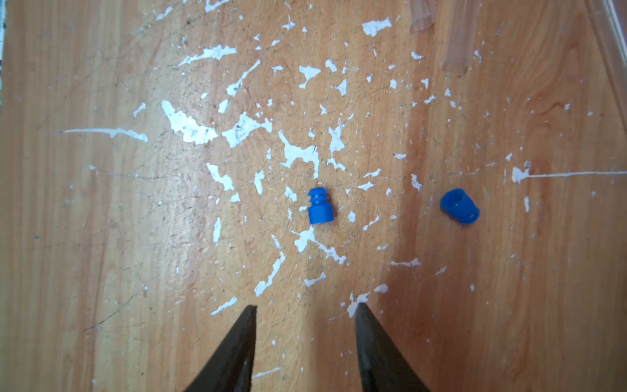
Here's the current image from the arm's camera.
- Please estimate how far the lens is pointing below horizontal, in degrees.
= 84
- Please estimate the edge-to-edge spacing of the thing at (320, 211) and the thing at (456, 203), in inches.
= 3.0
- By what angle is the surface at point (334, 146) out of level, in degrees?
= 0
